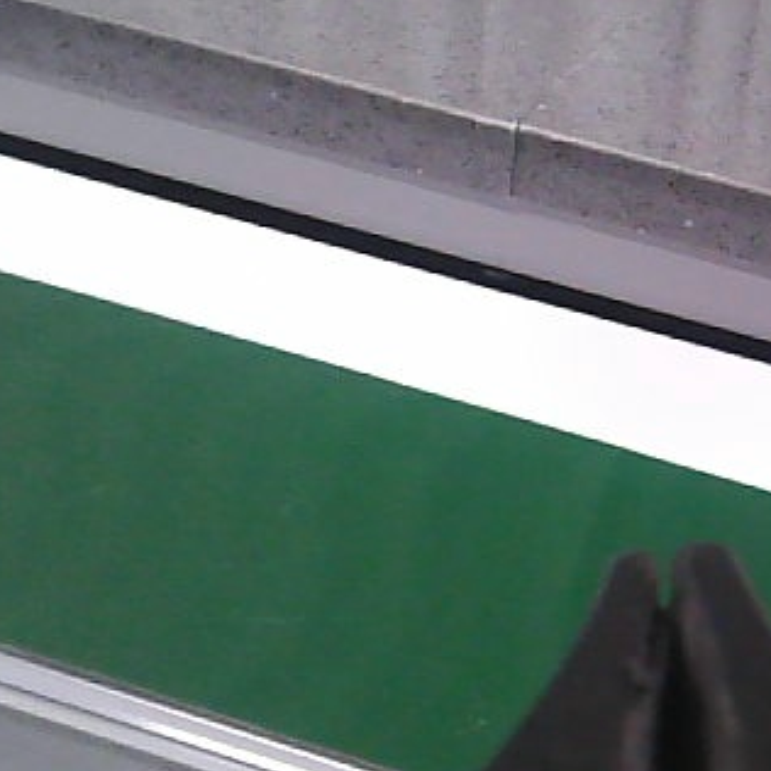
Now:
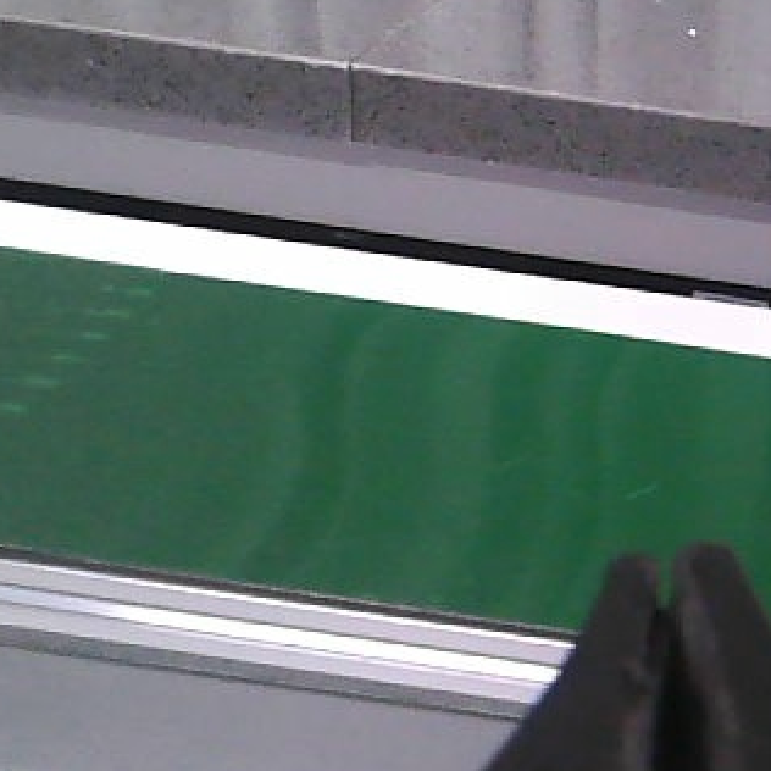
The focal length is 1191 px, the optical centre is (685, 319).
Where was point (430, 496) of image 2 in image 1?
hidden
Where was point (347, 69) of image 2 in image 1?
[514, 130]
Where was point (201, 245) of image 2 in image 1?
[353, 269]
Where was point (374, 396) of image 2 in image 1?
[514, 544]
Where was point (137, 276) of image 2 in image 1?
[308, 373]
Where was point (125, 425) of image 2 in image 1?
[290, 562]
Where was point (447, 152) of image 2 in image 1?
[601, 216]
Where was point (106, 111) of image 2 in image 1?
[285, 139]
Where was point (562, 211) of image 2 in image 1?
[705, 281]
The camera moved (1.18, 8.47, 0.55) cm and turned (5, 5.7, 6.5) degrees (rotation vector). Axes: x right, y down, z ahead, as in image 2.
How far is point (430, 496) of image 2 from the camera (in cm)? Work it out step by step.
Match in image 1: hidden, so can't triangulate
Estimated depth: about 30.5 cm
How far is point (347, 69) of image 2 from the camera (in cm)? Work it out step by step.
Match in image 1: (514, 130)
Lens distortion: small
Without the rotation = (514, 130) rotated by (-5, -5.7, -6.5) degrees = (378, 260)
Shift in y = 260 - 69 = 191 px
Pixels from centre = 260 - 319 = -59 px
Depth = (focal length * move down - pixels from centre * move ahead) / shift = (1191 * 8.47 - (-59) * 0.55) / 191 = (10087.77 - (-32.45)) / 191 = 10120.22 / 191 = 53.0 cm
